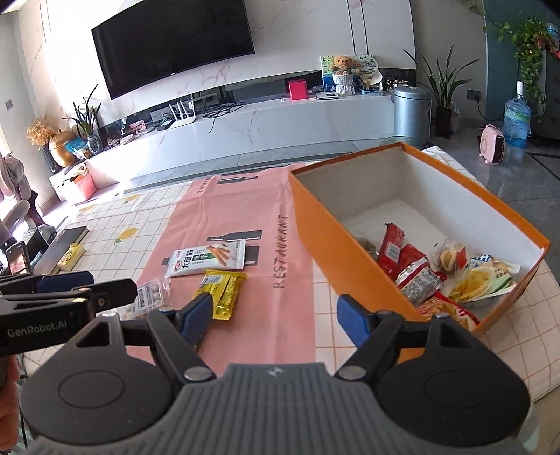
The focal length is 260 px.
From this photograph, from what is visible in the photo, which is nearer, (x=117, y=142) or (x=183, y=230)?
(x=183, y=230)

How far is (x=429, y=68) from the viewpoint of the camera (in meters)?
1.418

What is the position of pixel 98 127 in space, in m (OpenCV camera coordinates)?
(-1.653, -1.010, 1.876)

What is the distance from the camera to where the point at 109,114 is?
1.810 m

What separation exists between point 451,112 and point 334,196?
1.869 metres

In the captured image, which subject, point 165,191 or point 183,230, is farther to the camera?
point 165,191

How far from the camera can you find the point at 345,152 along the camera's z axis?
5.221 feet

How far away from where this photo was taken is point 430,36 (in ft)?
4.293

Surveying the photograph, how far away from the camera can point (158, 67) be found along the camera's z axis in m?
1.501

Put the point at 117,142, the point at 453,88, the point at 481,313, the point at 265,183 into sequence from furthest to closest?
1. the point at 117,142
2. the point at 453,88
3. the point at 265,183
4. the point at 481,313

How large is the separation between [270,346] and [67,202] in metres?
2.693

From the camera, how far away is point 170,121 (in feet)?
5.839

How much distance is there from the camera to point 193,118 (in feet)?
5.704

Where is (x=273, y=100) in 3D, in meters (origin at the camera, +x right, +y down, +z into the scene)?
(-0.026, -1.005, 1.768)

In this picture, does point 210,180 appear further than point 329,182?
Yes

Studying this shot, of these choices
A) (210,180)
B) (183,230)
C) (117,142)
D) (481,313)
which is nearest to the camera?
(481,313)

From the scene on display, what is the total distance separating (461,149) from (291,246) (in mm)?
1770

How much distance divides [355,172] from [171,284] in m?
0.345

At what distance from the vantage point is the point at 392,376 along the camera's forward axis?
53 millimetres

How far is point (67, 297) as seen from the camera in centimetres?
11.3

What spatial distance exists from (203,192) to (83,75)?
7.117ft

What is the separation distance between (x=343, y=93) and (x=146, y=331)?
75.40 inches

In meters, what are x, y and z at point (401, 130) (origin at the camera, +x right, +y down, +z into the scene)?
(0.823, -0.695, 1.499)
